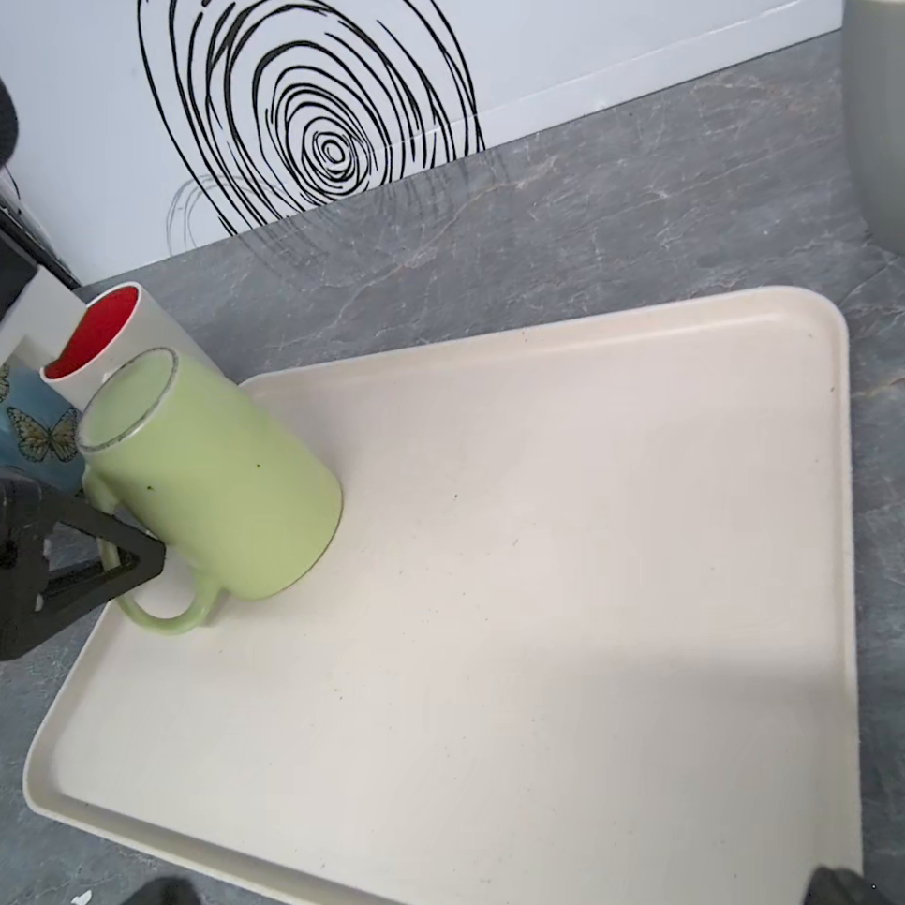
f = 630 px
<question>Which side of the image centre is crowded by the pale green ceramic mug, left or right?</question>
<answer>Left.</answer>
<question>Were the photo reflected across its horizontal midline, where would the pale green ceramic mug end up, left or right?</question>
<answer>Left.</answer>
